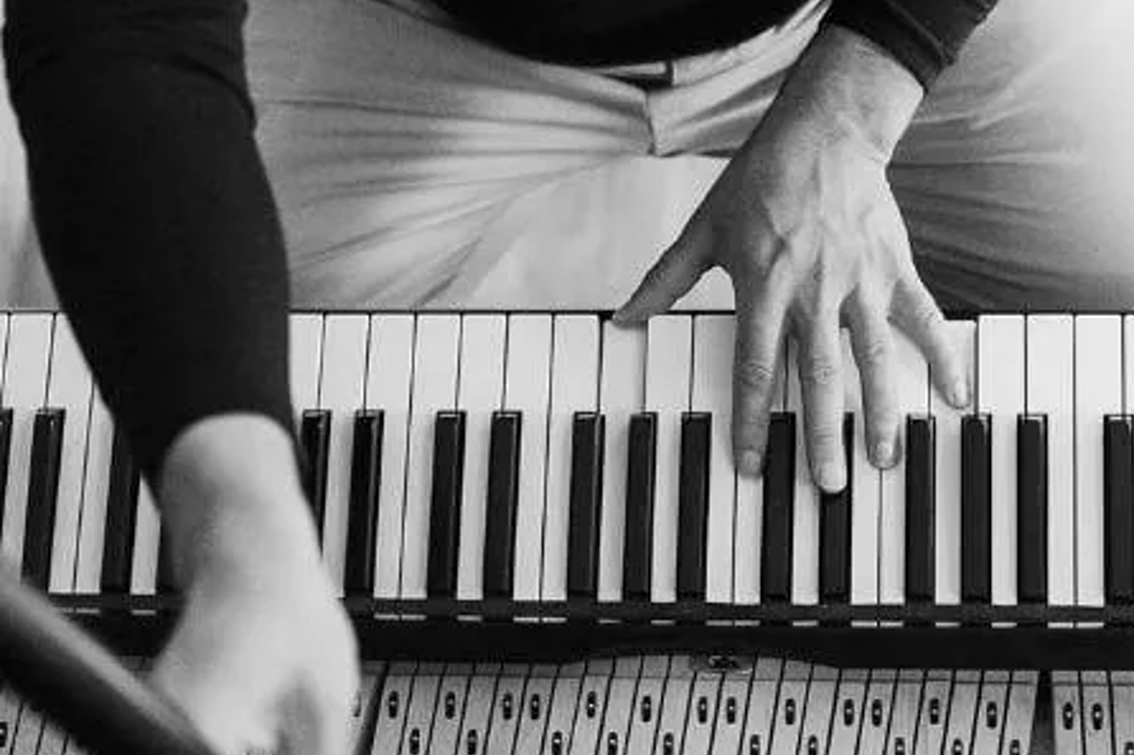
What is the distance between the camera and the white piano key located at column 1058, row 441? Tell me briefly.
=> The camera is 1.48 meters from the white piano key located at column 1058, row 441.
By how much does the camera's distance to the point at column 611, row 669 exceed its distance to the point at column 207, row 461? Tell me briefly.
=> The point at column 611, row 669 is farther by 0.33 meters.
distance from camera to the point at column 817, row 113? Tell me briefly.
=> 1.54 meters, roughly.
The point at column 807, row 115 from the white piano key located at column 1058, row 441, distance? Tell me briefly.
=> They're about 0.22 meters apart.
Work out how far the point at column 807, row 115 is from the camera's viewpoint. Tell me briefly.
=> Estimated at 1.54 meters.
